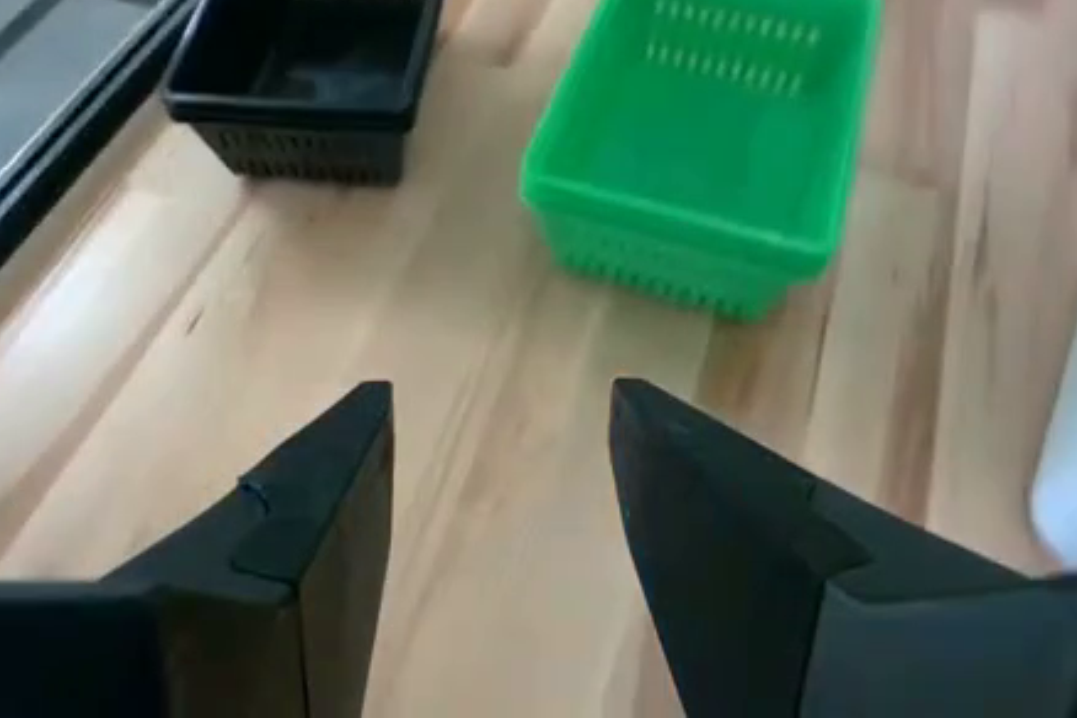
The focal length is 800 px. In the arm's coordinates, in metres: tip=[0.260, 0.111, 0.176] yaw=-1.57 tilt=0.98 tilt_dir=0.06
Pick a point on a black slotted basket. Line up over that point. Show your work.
Black slotted basket: at (298, 65)
Spot straight below the gripper: (524, 677)
Gap right in the picture: about -0.104 m
Gap up in the picture: about 0.303 m
Picture right, in the arm's axes = (cos(yaw), sin(yaw)) = (cos(-1.57), sin(-1.57)) = (0.001, -1.000)
Picture up, in the arm's axes = (-sin(yaw), cos(yaw)) = (1.000, 0.001)
Move = gap right * picture right + gap up * picture up = -0.104 * (0.001, -1.000) + 0.303 * (1.000, 0.001) = (0.303, 0.104) m
Goal = tip + move = (0.260, 0.111) + (0.303, 0.104) = (0.563, 0.215) m
Distance to move = sqrt(0.303^2 + 0.104^2) = 0.320 m
Already lined up (within 0.02 m)? 0.320 >= 0.02, so no
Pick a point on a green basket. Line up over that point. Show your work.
Green basket: at (687, 173)
Spot straight below the gripper: (524, 677)
Gap right in the picture: about 0.090 m
Gap up in the picture: about 0.213 m
Picture right, in the arm's axes = (cos(yaw), sin(yaw)) = (cos(-1.57), sin(-1.57)) = (0.001, -1.000)
Picture up, in the arm's axes = (-sin(yaw), cos(yaw)) = (1.000, 0.001)
Move = gap right * picture right + gap up * picture up = 0.090 * (0.001, -1.000) + 0.213 * (1.000, 0.001) = (0.213, -0.090) m
Goal = tip + move = (0.260, 0.111) + (0.213, -0.090) = (0.473, 0.021) m
Distance to move = sqrt(0.213^2 + (-0.090)^2) = 0.231 m
Already lined up (within 0.02 m)? 0.231 >= 0.02, so no
